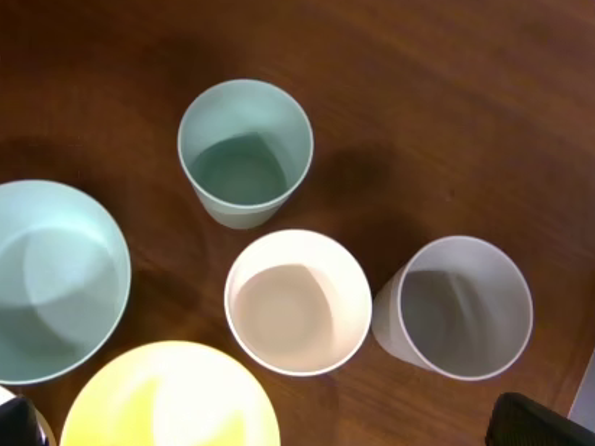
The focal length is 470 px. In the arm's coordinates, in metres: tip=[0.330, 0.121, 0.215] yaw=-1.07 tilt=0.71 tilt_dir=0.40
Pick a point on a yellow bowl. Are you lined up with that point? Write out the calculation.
Yellow bowl: pixel (171, 429)
Spot straight below the gripper: (241, 391)
Offset right in the picture: about -0.043 m
Offset up in the picture: about -0.024 m
Picture right, in the arm's axes = (cos(yaw), sin(yaw)) = (cos(-1.07), sin(-1.07)) = (0.480, -0.877)
Picture up, in the arm's axes = (-sin(yaw), cos(yaw)) = (0.877, 0.480)
Move = offset right * picture right + offset up * picture up = -0.043 * (0.480, -0.877) + (-0.024) * (0.877, 0.480) = (-0.042, 0.026) m
Goal = tip + move = (0.330, 0.121) + (-0.042, 0.026) = (0.288, 0.147) m
Length of the move = sqrt((-0.042)^2 + 0.026^2) = 0.049 m
Lined up (within 0.02 m)? 0.049 >= 0.02, so no
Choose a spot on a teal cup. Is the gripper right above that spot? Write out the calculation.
Teal cup: pixel (26, 262)
Spot straight below the gripper: (241, 391)
Offset right in the picture: about -0.146 m
Offset up in the picture: about 0.082 m
Picture right, in the arm's axes = (cos(yaw), sin(yaw)) = (cos(-1.07), sin(-1.07)) = (0.480, -0.877)
Picture up, in the arm's axes = (-sin(yaw), cos(yaw)) = (0.877, 0.480)
Move = offset right * picture right + offset up * picture up = -0.146 * (0.480, -0.877) + 0.082 * (0.877, 0.480) = (0.002, 0.167) m
Goal = tip + move = (0.330, 0.121) + (0.002, 0.167) = (0.332, 0.288) m
Length of the move = sqrt(0.002^2 + 0.167^2) = 0.167 m
Lined up (within 0.02 m)? 0.167 >= 0.02, so no
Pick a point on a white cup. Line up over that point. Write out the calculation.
White cup: pixel (453, 303)
Spot straight below the gripper: (241, 391)
Offset right in the picture: about 0.146 m
Offset up in the picture: about 0.059 m
Picture right, in the arm's axes = (cos(yaw), sin(yaw)) = (cos(-1.07), sin(-1.07)) = (0.480, -0.877)
Picture up, in the arm's axes = (-sin(yaw), cos(yaw)) = (0.877, 0.480)
Move = offset right * picture right + offset up * picture up = 0.146 * (0.480, -0.877) + 0.059 * (0.877, 0.480) = (0.122, -0.100) m
Goal = tip + move = (0.330, 0.121) + (0.122, -0.100) = (0.452, 0.021) m
Length of the move = sqrt(0.122^2 + (-0.100)^2) = 0.158 m
Lined up before the move (within 0.02 m)? 0.158 >= 0.02, so no
